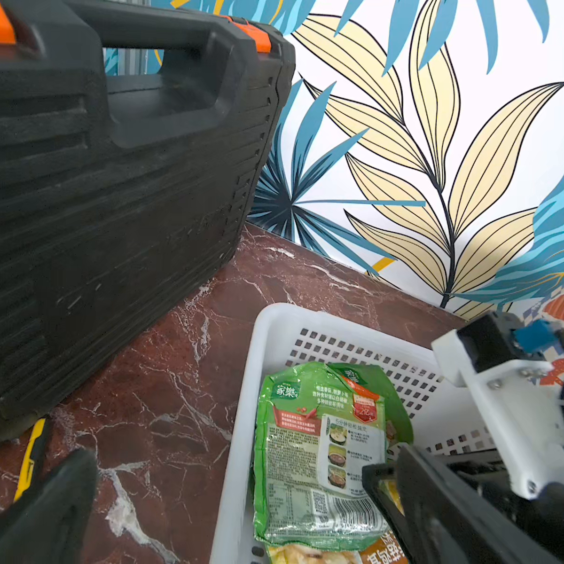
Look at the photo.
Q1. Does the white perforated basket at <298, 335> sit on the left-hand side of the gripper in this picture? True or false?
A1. false

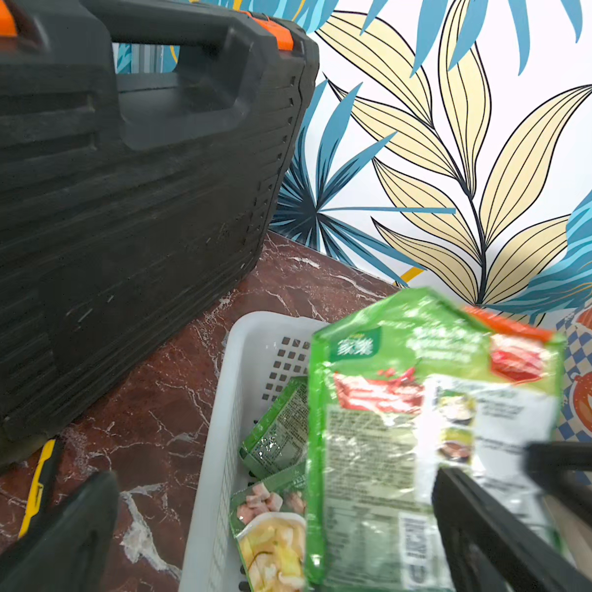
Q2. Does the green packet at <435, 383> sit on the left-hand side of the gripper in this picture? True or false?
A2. false

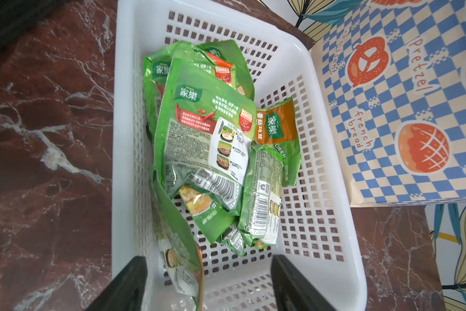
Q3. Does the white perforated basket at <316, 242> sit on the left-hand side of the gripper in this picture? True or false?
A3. false

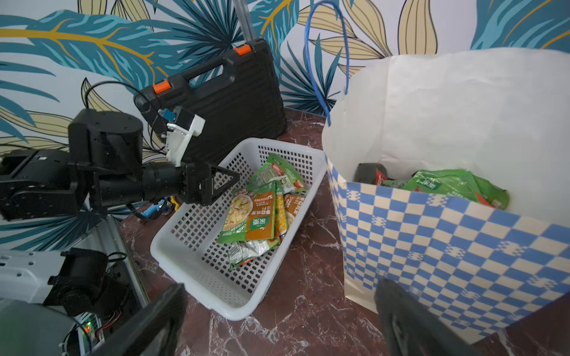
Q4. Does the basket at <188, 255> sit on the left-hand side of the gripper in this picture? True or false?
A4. true

